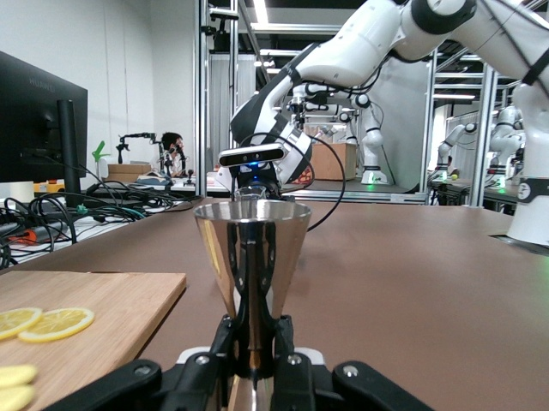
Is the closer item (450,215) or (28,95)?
(28,95)

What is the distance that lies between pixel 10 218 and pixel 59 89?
483 mm

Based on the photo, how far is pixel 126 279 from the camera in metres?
0.425

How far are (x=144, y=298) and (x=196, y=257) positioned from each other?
224 mm

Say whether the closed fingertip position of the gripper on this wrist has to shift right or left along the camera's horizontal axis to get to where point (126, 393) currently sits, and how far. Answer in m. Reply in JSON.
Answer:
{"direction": "left", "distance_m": 0.035}

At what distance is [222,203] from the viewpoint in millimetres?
151

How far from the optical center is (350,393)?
0.101 m

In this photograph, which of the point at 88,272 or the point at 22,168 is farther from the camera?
the point at 22,168

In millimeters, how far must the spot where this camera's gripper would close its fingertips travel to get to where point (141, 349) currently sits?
189

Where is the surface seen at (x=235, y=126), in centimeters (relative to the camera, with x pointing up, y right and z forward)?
(16.0, -8.1, 64.1)

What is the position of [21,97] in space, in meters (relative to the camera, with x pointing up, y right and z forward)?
(0.291, -0.664, 0.856)

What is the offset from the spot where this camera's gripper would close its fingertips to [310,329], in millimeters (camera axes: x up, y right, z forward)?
(-64, 45, 183)

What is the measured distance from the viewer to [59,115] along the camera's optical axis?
937 mm

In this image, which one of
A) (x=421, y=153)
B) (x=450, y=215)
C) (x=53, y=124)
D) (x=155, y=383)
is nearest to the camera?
(x=155, y=383)

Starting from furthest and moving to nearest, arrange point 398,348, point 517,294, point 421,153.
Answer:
point 421,153 > point 517,294 > point 398,348

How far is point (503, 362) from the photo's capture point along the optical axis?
0.295 m

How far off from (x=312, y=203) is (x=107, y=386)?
1.283m

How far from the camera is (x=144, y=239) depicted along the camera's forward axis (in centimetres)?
71.6

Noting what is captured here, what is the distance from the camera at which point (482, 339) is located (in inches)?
13.12

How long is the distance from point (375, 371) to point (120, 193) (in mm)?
1212

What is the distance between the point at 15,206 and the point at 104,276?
0.543 meters

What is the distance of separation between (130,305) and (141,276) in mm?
94

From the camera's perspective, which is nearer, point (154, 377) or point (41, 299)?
point (154, 377)

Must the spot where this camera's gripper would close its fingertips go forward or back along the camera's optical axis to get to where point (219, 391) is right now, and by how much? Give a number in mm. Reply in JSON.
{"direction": "back", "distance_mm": 44}

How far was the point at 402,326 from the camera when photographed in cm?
35.8

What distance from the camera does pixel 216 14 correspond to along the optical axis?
1.260m

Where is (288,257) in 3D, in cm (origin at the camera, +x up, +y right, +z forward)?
(-1.8, 0.4, 12.6)
